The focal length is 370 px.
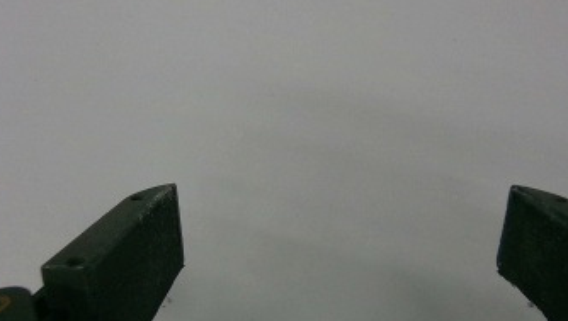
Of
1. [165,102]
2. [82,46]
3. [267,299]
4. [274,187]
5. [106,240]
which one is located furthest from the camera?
[82,46]

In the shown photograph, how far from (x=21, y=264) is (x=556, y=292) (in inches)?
5.98

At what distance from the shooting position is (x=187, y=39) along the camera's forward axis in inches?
7.27

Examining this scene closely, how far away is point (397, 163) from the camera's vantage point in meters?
0.144

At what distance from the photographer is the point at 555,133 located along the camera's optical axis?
151 millimetres

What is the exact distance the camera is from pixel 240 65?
0.175 m

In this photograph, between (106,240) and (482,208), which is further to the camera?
(482,208)

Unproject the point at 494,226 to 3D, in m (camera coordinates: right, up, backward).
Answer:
(0.076, -0.024, -0.128)

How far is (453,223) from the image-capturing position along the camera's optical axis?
12.9 centimetres

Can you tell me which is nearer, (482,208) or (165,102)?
(482,208)

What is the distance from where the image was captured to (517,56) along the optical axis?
0.581 feet

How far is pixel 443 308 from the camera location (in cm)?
11.3

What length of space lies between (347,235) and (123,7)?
0.165 m

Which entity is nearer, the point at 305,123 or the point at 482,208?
the point at 482,208

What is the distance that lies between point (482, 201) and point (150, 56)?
0.157m

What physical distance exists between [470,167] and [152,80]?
14.1 cm

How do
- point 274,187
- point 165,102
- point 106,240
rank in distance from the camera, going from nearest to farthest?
point 106,240, point 274,187, point 165,102

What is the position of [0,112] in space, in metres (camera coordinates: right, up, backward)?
(-0.117, 0.020, -0.161)

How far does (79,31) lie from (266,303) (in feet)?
0.530

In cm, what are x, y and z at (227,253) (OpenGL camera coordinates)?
(-1.9, -3.2, -12.5)

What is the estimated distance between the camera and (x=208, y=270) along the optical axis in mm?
122

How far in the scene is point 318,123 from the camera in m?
0.155

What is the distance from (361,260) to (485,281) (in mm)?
42
